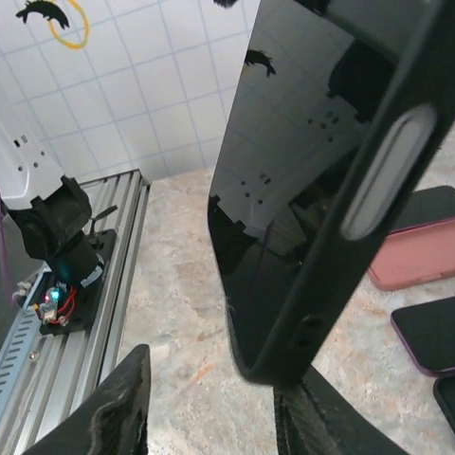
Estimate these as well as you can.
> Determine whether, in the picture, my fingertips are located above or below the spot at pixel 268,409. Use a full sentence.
In the picture, the fingertips are above the spot at pixel 268,409.
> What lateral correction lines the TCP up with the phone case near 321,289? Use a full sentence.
The left-right offset of the phone case near 321,289 with respect to the end effector is 0.7 inches right.
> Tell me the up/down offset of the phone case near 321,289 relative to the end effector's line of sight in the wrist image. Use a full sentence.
In the gripper frame, the vertical correction needed to align with the phone case near 321,289 is 1.5 inches up.
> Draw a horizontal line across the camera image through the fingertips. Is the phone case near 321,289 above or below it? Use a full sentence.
The phone case near 321,289 appears above the fingertips in the camera image.
